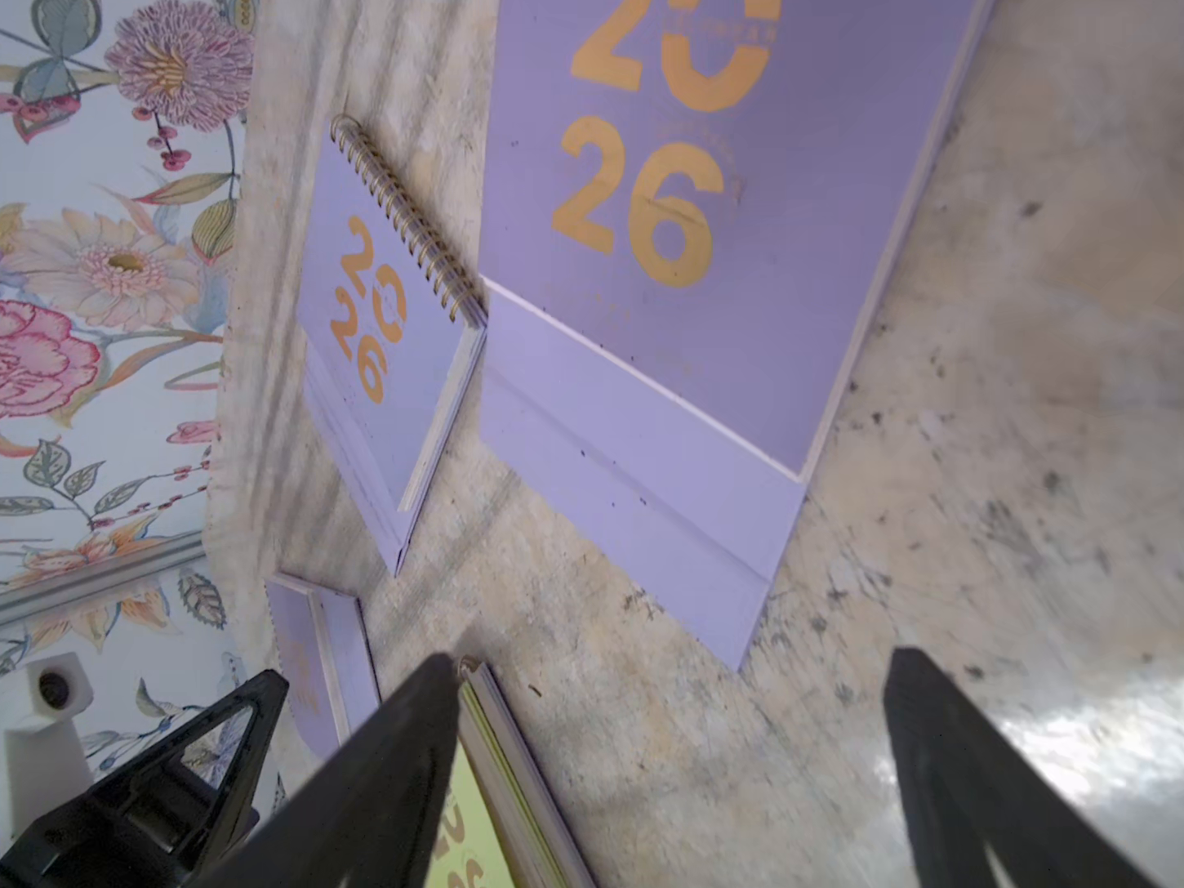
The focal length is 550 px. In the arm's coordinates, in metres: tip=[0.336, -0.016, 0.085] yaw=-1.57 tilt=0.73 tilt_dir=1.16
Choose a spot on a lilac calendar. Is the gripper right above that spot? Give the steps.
Lilac calendar: at (733, 63)
Spot straight below the gripper: (840, 535)
Error right in the image ≈ -0.028 m
Error up in the image ≈ 0.115 m
Image right, in the arm's axes = (cos(yaw), sin(yaw)) = (cos(-1.57), sin(-1.57)) = (0.001, -1.000)
Image up, in the arm's axes = (-sin(yaw), cos(yaw)) = (1.000, 0.001)
Move = error right × image right + error up × image up = -0.028 × (0.001, -1.000) + 0.115 × (1.000, 0.001) = (0.115, 0.028) m
Target = tip + move = (0.336, -0.016) + (0.115, 0.028) = (0.451, 0.012) m
Distance to move = √(0.115² + 0.028²) = 0.118 m
Lined up (within 0.02 m)? 0.118 ≥ 0.02, so no
